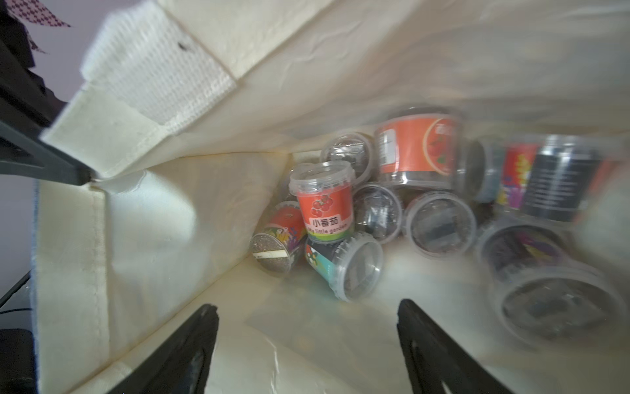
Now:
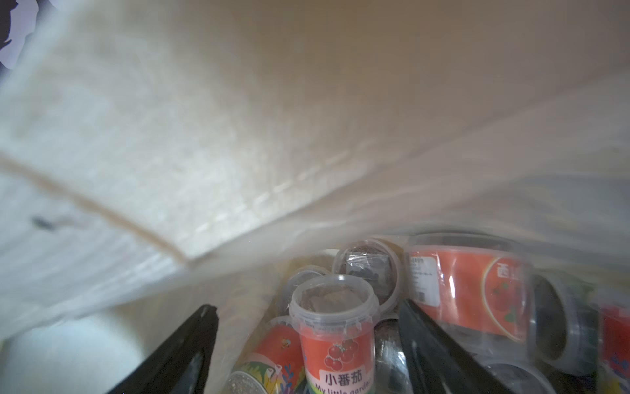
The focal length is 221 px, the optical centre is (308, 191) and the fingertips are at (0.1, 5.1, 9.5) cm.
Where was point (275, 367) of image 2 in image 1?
[283, 228]
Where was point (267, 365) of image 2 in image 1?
[278, 227]
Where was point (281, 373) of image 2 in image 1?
[288, 231]
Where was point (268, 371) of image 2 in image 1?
[279, 230]
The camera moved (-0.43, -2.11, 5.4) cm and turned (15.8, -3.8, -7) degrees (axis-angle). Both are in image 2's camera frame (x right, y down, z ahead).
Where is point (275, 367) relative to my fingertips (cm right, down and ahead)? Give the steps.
Match in image 1: (283, 228)
Lens distortion: small, but non-square pixels can throw off triangulation
Estimated depth: about 18.0 cm
Right of the camera: about -2.7 cm
Down from the camera: about 13.4 cm
Offset = (right, down, depth) - fingertips = (-2.7, 13.4, 18.0) - (0.1, 5.1, 9.5) = (-2.8, 8.3, 8.5) cm
If I closed now, would that point be between the fingertips? no
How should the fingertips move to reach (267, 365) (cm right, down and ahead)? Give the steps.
Match in image 1: (278, 227)
Lens distortion: small, but non-square pixels can throw off triangulation
Estimated depth: about 18.0 cm
Right of the camera: about -3.3 cm
Down from the camera: about 13.3 cm
Offset = (right, down, depth) - fingertips = (-3.3, 13.3, 18.0) - (0.1, 5.1, 9.5) = (-3.4, 8.2, 8.5) cm
If I closed now, would that point be between the fingertips? no
